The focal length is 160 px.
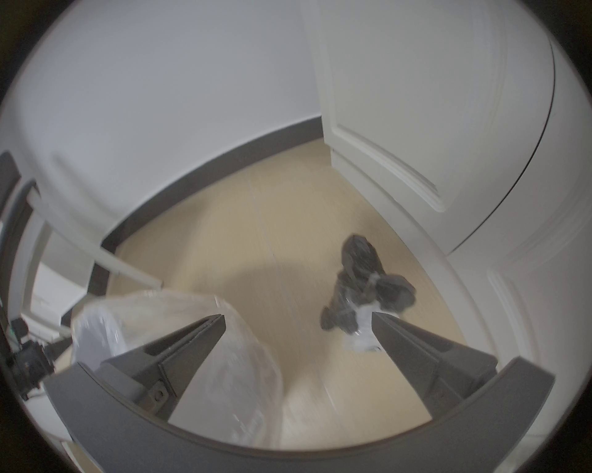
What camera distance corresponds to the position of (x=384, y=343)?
0.074 m

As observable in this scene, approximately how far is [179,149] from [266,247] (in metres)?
0.465

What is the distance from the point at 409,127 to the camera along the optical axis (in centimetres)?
15.4

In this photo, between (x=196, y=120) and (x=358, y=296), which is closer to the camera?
(x=358, y=296)

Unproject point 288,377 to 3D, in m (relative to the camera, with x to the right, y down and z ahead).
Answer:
(-0.012, 0.239, 0.216)

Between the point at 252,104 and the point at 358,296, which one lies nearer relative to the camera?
the point at 358,296

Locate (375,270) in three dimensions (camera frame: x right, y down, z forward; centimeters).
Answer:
(7.4, 3.1, 13.7)

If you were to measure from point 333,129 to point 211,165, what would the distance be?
1.455 ft

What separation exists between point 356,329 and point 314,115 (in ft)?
2.191

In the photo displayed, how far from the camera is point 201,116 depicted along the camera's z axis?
38.2 centimetres

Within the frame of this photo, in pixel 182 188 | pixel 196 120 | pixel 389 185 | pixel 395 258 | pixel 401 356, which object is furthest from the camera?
pixel 182 188

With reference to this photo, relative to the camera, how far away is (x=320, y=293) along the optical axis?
0.937ft

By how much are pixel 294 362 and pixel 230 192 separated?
518mm

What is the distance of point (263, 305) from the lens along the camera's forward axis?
0.965 feet

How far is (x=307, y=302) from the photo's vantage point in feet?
0.923

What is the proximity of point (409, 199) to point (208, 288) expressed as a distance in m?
0.442

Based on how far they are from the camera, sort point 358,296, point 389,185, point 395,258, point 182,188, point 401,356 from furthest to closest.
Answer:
point 182,188, point 395,258, point 389,185, point 358,296, point 401,356

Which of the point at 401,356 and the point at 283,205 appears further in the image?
the point at 283,205

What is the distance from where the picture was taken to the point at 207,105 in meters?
0.364

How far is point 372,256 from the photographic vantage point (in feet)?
0.472

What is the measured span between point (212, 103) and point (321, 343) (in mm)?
675

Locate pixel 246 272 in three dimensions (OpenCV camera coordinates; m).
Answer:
(-0.108, 0.080, 0.339)

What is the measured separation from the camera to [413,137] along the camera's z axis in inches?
6.16
